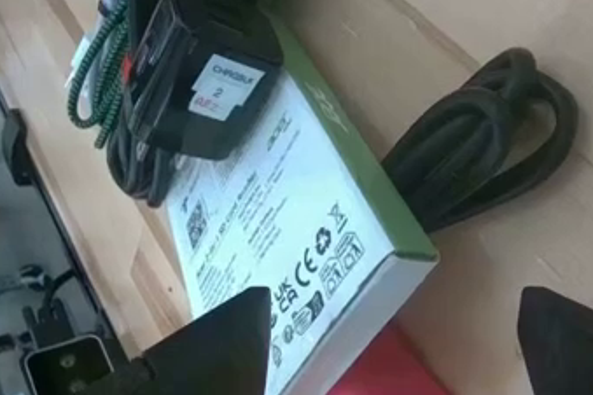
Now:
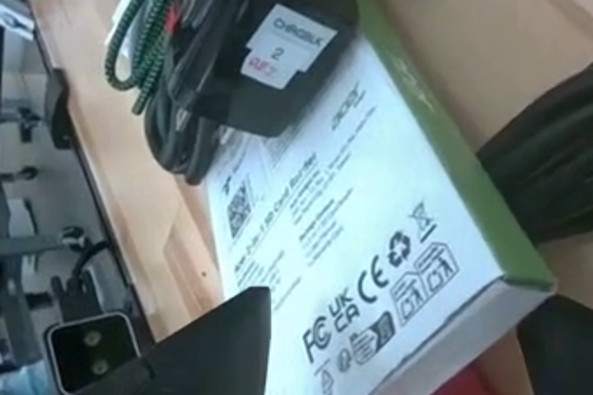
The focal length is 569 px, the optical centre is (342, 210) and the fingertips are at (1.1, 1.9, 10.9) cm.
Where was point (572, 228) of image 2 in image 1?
[456, 214]
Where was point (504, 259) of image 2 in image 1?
[396, 238]
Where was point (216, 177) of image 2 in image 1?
[174, 198]
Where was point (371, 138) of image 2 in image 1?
[298, 156]
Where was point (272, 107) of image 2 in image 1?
[217, 136]
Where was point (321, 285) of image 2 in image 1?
[267, 277]
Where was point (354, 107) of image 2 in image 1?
[283, 131]
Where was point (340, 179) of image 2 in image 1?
[276, 190]
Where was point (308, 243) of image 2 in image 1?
[255, 245]
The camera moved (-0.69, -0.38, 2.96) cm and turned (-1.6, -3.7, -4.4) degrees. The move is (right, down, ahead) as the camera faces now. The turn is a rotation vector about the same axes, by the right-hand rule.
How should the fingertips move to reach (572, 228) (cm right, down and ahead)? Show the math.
Match in image 1: (456, 214)
Lens distortion: small
Corrected for the turn = (456, 214) rotated by (1.6, 3.7, 4.4) degrees = (495, 208)
Shift in x = 495 - 572 = -77 px
Pixels from centre = 495 - 342 = 153 px
Depth = (focal length * move right - pixels from centre * move ahead) / shift = (569 * (-0.69) - 153 * 2.96) / (-77) = (-392.61 - 452.88) / (-77) = -845.49 / (-77) = 11.0 cm
Right of the camera = (x - centre x) * depth / focal length = (572 - 342) * 11.0 / 569 = 4.4 cm
Down from the camera = (y - centre y) * depth / focal length = (228 - 210) * 11.0 / 569 = 0.3 cm
Offset = (right, down, depth) - fingertips = (4.4, 0.3, 11.0) - (1.1, 1.9, 10.9) = (3.3, -1.6, 0.1) cm
Between the fingers? maybe
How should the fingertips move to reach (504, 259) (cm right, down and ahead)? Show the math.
Match in image 1: (396, 238)
Lens distortion: small
Corrected for the turn = (396, 238) rotated by (1.6, 3.7, 4.4) degrees = (432, 228)
Shift in x = 432 - 504 = -72 px
Pixels from centre = 432 - 342 = 90 px
Depth = (focal length * move right - pixels from centre * move ahead) / shift = (569 * (-0.69) - 90 * 2.96) / (-72) = (-392.61 - 266.4) / (-72) = -659.01 / (-72) = 9.2 cm
Right of the camera = (x - centre x) * depth / focal length = (504 - 342) * 9.2 / 569 = 2.6 cm
Down from the camera = (y - centre y) * depth / focal length = (259 - 210) * 9.2 / 569 = 0.8 cm
Offset = (right, down, depth) - fingertips = (2.6, 0.8, 9.2) - (1.1, 1.9, 10.9) = (1.5, -1.1, -1.7) cm
Between the fingers? maybe
